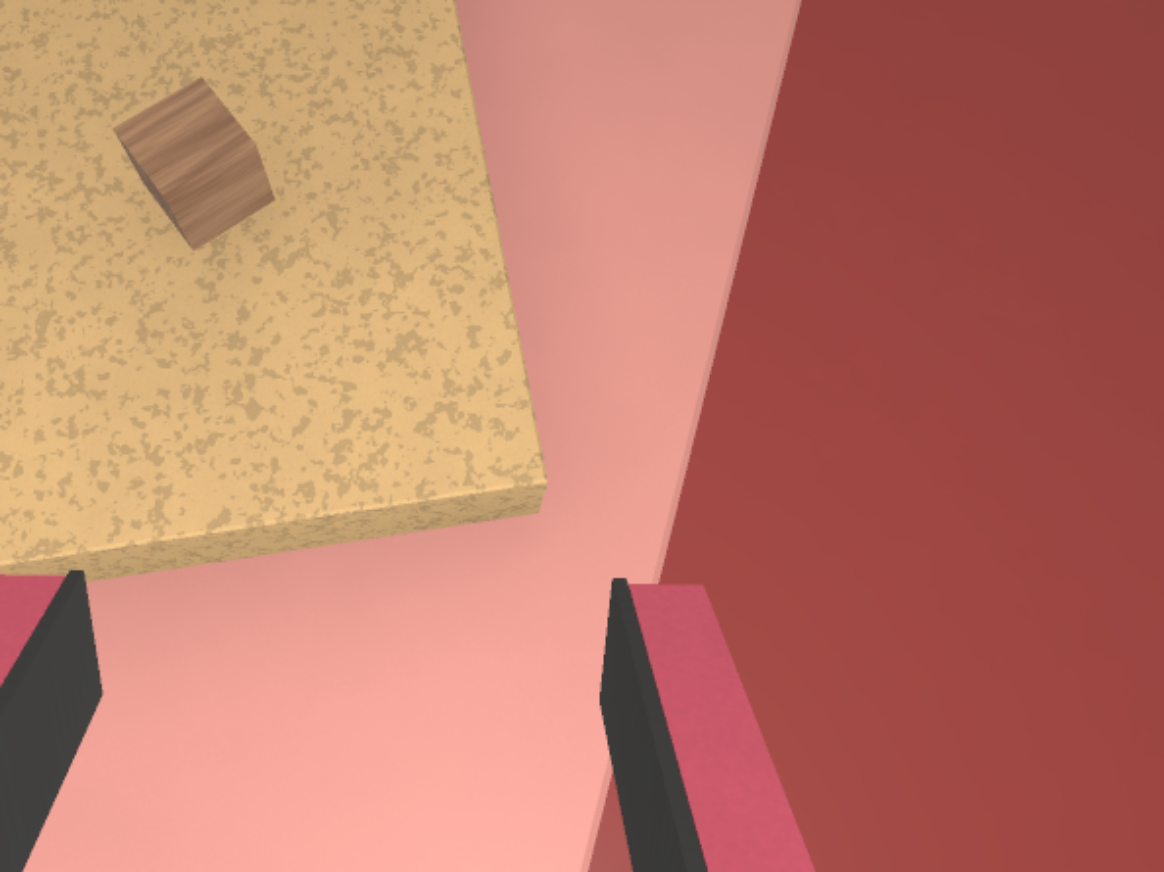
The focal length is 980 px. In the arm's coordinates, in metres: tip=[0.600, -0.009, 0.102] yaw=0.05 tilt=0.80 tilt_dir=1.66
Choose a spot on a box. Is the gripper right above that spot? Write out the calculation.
Box: pixel (236, 341)
Where the gripper would land, going straight down: (411, 698)
Gap right in the image ≈ -0.046 m
Gap up in the image ≈ 0.082 m
Image right, in the arm's axes = (cos(yaw), sin(yaw)) = (cos(0.05), sin(0.05)) = (0.999, 0.050)
Image up, in the arm's axes = (-sin(yaw), cos(yaw)) = (-0.050, 0.999)
Move = gap right * image right + gap up * image up = -0.046 * (0.999, 0.050) + 0.082 * (-0.050, 0.999) = (-0.050, 0.080) m
Target = tip + move = (0.600, -0.009) + (-0.050, 0.080) = (0.550, 0.071) m
Distance to move = sqrt((-0.050)^2 + 0.080^2) = 0.094 m
Lined up (within 0.02 m)? 0.094 >= 0.02, so no
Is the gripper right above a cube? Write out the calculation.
Cube: pixel (196, 163)
Where the gripper would land, going straight down: (411, 698)
Gap right in the image ≈ -0.053 m
Gap up in the image ≈ 0.119 m
Image right, in the arm's axes = (cos(yaw), sin(yaw)) = (cos(0.05), sin(0.05)) = (0.999, 0.050)
Image up, in the arm's axes = (-sin(yaw), cos(yaw)) = (-0.050, 0.999)
Move = gap right * image right + gap up * image up = -0.053 * (0.999, 0.050) + 0.119 * (-0.050, 0.999) = (-0.059, 0.116) m
Target = tip + move = (0.600, -0.009) + (-0.059, 0.116) = (0.541, 0.107) m
Distance to move = sqrt((-0.059)^2 + 0.116^2) = 0.130 m
Lined up (within 0.02 m)? 0.130 >= 0.02, so no
